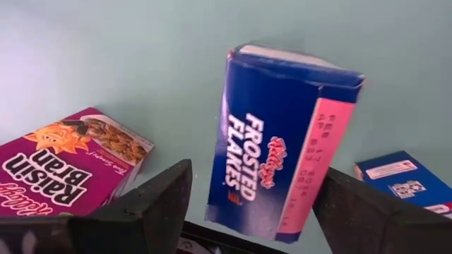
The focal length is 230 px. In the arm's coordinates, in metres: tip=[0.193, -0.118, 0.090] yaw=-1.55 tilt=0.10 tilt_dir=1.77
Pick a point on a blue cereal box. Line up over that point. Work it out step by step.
Blue cereal box: pixel (291, 92)
Where the gripper would land: (249, 169)
Error right in the image ≈ 0.012 m
Error up in the image ≈ 0.043 m
Image right, in the arm's axes = (cos(yaw), sin(yaw)) = (cos(-1.55), sin(-1.55)) = (0.021, -1.000)
Image up, in the arm's axes = (-sin(yaw), cos(yaw)) = (1.000, 0.021)
Move = error right · image right + error up · image up = 0.012 · (0.021, -1.000) + 0.043 · (1.000, 0.021) = (0.043, -0.011) m
New position = tip + move = (0.193, -0.118) + (0.043, -0.011) = (0.236, -0.129) m
Distance to move = √(0.043² + (-0.011)²) = 0.044 m
Already lined up (within 0.02 m)? 0.044 ≥ 0.02, so no
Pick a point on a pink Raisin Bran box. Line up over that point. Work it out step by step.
Pink Raisin Bran box: pixel (71, 164)
Where the gripper would land: (249, 169)
Error right in the image ≈ -0.120 m
Error up in the image ≈ -0.019 m (measured parallel to the ground, though from here the point appears above the landing spot)
Image right, in the arm's axes = (cos(yaw), sin(yaw)) = (cos(-1.55), sin(-1.55)) = (0.021, -1.000)
Image up, in the arm's axes = (-sin(yaw), cos(yaw)) = (1.000, 0.021)
Move = error right · image right + error up · image up = -0.120 · (0.021, -1.000) + (-0.019) · (1.000, 0.021) = (-0.022, 0.120) m
New position = tip + move = (0.193, -0.118) + (-0.022, 0.120) = (0.171, 0.002) m
Distance to move = √((-0.022)² + 0.120²) = 0.122 m
Already lined up (within 0.02 m)? 0.122 ≥ 0.02, so no
